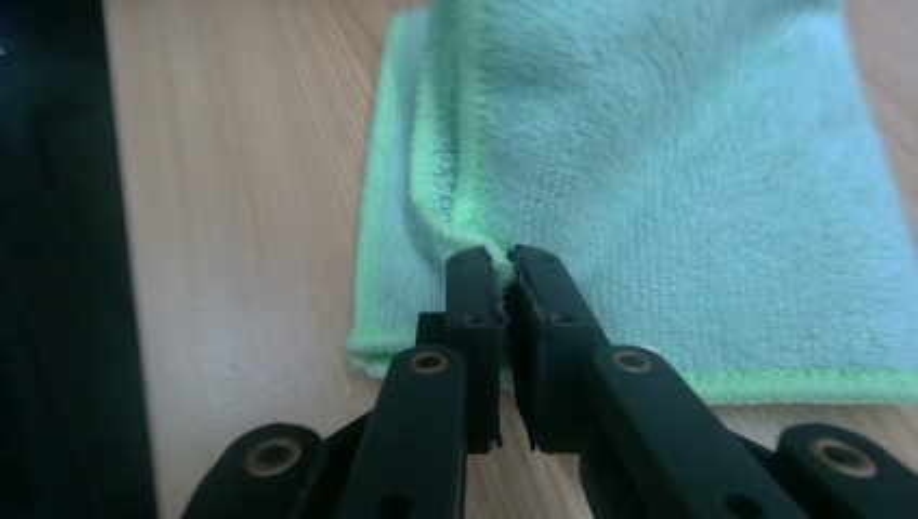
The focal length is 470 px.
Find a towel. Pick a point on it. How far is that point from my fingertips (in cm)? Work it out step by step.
Where the fingertips would meet: pixel (495, 286), depth ~ 11.2 cm
Towel: pixel (635, 135), depth ~ 12.5 cm
Ahead = object depth - fingertip depth = 12.5 - 11.2 = 1.3 cm
Right of the fingertips ~ 3.8 cm
Down from the fingertips ~ -4.0 cm
Distance = sqrt(ahead**2 + right**2 + down**2) = sqrt(1.3**2 + 3.8**2 + (-4.0)**2) = 5.7 cm
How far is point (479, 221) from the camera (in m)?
0.116
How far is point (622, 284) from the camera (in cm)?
10.3
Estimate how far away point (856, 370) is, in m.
0.088
